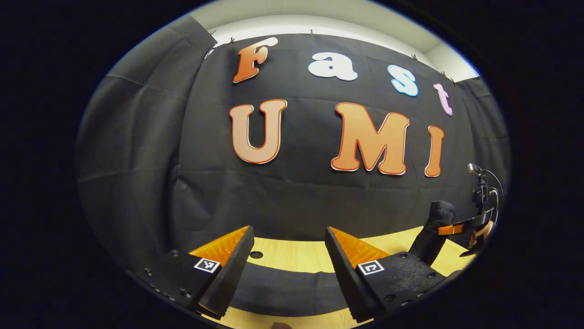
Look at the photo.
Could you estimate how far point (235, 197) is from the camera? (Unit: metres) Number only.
0.631

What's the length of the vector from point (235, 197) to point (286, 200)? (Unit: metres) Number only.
0.240

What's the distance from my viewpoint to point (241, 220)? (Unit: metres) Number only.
0.644

